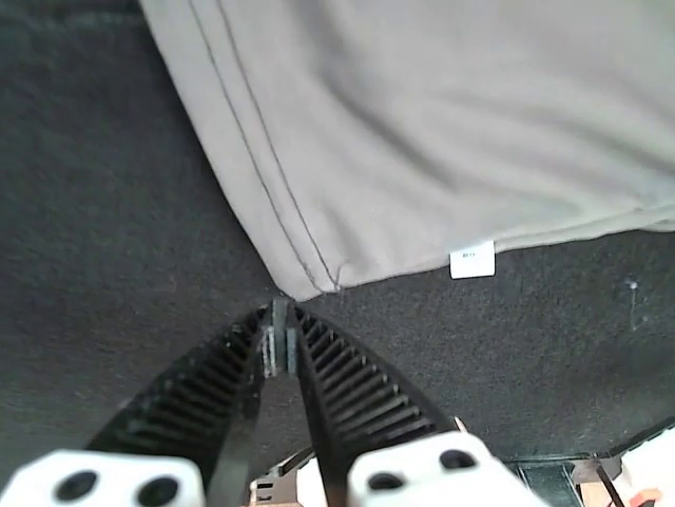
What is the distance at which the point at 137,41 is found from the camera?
0.157 meters

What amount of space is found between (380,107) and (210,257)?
0.295 feet

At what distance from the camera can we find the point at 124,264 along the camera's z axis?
195 mm

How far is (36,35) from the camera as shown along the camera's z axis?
6.15 inches

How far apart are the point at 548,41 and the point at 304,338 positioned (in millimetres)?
124

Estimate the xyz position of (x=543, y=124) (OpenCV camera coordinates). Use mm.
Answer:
(73, -45, 169)

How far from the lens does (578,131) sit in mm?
170

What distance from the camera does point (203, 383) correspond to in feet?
0.317

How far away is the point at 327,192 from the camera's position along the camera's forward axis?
0.178m

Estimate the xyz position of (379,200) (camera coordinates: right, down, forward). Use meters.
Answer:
(0.016, -0.020, 0.182)

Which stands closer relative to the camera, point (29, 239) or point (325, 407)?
point (325, 407)

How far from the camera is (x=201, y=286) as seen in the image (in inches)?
7.91

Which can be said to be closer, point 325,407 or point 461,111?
point 325,407

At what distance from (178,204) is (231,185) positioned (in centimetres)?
2.5

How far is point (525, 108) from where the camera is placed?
0.540 feet

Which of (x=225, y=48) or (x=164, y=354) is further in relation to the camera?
(x=164, y=354)

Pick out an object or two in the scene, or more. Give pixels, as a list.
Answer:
- small white tag (470, 260)
